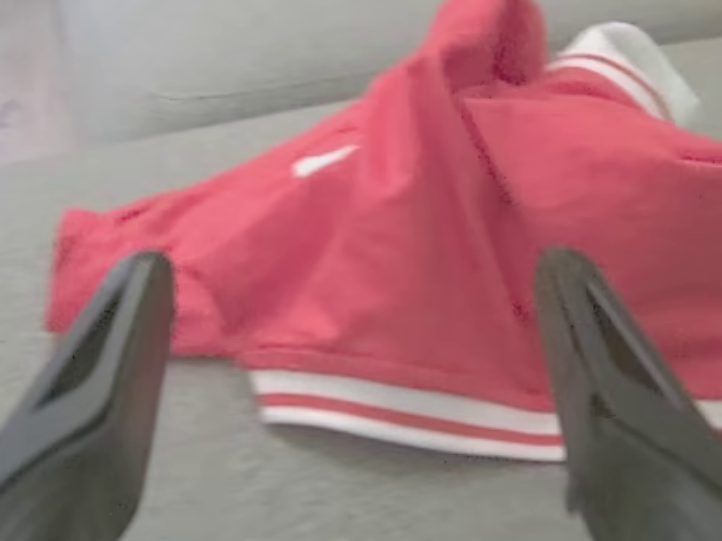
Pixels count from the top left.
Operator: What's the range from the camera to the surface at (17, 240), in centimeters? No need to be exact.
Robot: Maybe 34 cm.
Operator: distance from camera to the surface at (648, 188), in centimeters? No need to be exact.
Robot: 22 cm from the camera.
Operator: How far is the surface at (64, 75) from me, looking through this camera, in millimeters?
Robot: Its depth is about 1724 mm.
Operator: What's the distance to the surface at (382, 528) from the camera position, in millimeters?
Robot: It's roughly 218 mm from the lens.
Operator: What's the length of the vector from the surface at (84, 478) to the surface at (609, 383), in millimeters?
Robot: Best guess: 47 mm.
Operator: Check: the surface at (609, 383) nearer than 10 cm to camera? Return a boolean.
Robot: true
